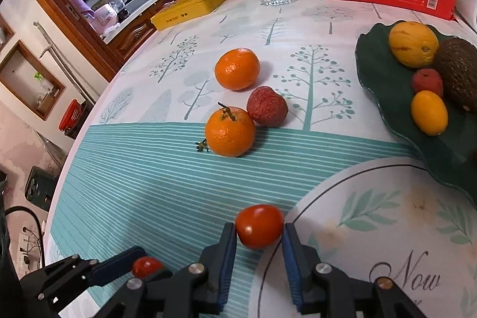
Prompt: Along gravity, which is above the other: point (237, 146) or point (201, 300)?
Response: point (201, 300)

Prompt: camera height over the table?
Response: 138 millimetres

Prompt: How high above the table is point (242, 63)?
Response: 30 millimetres

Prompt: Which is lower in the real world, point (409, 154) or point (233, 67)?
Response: point (409, 154)

